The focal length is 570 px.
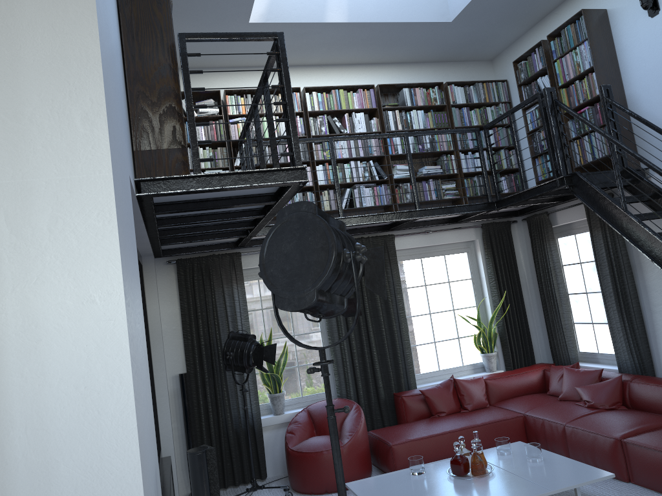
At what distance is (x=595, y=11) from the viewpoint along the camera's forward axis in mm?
5560

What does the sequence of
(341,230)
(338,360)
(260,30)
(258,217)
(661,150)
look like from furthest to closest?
(338,360), (260,30), (661,150), (258,217), (341,230)

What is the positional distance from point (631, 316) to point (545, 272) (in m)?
1.28

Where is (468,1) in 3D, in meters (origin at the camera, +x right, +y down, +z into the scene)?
(1.41, -2.30, 5.89)

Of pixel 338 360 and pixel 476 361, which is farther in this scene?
pixel 476 361

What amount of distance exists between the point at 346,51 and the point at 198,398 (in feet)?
13.6

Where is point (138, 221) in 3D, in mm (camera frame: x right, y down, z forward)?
(-1264, -25, 3752)

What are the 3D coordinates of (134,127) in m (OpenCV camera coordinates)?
(-1.08, -0.54, 3.17)

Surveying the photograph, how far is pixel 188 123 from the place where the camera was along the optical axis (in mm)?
3177

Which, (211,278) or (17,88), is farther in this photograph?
(211,278)

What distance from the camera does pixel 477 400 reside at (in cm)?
605

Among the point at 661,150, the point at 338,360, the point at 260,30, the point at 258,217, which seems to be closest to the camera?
the point at 258,217

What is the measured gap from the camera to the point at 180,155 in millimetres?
3205

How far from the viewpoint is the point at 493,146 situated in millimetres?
7023

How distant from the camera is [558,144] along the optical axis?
5.13 m

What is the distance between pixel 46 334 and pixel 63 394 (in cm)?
16

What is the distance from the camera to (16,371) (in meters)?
1.48

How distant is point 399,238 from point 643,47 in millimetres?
3141

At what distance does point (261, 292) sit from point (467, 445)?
266 centimetres

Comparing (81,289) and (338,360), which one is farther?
(338,360)

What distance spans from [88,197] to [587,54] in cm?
530

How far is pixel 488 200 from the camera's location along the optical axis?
6164 mm

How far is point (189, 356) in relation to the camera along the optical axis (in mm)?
5902
